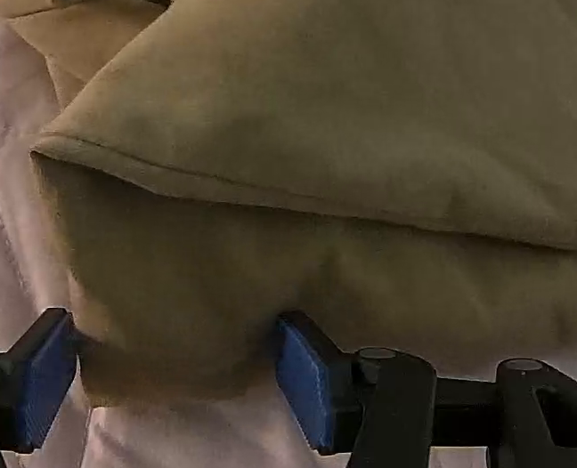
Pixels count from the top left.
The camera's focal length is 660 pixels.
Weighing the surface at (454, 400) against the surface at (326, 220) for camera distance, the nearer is the surface at (454, 400).
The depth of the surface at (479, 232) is 16.9 centimeters.
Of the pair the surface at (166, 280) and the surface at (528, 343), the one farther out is the surface at (528, 343).
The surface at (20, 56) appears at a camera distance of 18.2 centimeters.
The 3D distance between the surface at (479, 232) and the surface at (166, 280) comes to 8.5 centimeters.
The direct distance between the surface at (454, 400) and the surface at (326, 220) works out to 5.9 centimeters.
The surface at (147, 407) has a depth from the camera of 17.5 centimeters.
